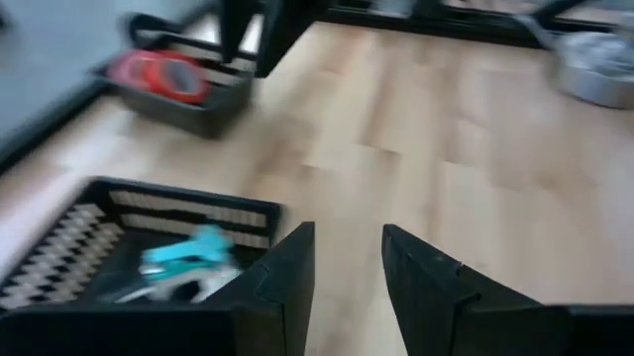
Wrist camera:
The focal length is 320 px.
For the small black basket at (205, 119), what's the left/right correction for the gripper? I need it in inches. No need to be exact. left: 5 in
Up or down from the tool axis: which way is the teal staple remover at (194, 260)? down
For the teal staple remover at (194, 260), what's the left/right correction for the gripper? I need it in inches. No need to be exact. left: 4 in
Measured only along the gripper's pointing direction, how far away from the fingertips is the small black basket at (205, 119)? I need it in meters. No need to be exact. 0.22 m
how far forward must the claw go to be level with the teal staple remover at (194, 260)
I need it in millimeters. 94 mm
